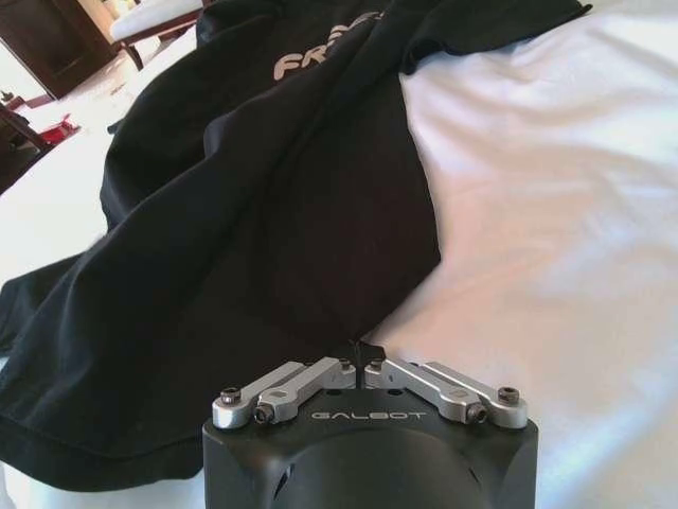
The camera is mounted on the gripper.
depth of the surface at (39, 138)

About 299.4 centimetres from the camera.

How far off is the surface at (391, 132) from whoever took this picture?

Depth: 31.7 centimetres.

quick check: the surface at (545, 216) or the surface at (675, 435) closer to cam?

The surface at (675, 435) is nearer the lens.

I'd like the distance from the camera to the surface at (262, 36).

Close to 55.1 centimetres.

